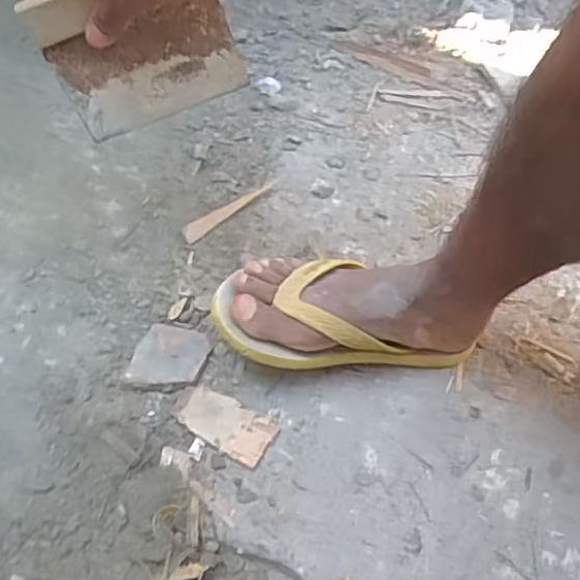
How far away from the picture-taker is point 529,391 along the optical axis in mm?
537

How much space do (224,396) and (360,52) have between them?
0.47m

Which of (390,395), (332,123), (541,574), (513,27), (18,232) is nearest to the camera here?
(541,574)

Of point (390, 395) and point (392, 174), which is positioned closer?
point (390, 395)

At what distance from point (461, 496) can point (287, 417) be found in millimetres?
149

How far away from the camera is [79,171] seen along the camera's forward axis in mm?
659

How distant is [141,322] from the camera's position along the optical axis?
1.844 feet

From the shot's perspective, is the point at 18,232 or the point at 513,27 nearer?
the point at 18,232

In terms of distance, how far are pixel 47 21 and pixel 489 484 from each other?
0.46m

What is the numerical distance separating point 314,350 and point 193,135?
0.31 metres

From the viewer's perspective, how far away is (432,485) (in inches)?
19.46

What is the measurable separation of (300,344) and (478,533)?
0.637 feet

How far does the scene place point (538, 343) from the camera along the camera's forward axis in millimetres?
563

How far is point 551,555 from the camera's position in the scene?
0.47m

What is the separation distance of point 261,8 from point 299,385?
20.40 inches

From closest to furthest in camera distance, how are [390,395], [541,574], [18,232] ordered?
[541,574], [390,395], [18,232]

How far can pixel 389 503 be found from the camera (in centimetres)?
48.4

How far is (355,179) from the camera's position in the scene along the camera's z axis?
0.67m

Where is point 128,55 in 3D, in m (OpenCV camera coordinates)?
(-0.115, -0.168, 0.460)

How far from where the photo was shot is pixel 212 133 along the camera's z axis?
2.266ft

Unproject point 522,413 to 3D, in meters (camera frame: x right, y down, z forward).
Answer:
(0.194, 0.103, 0.527)

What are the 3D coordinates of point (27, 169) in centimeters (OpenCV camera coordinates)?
(-27.0, -12.4, 66.3)
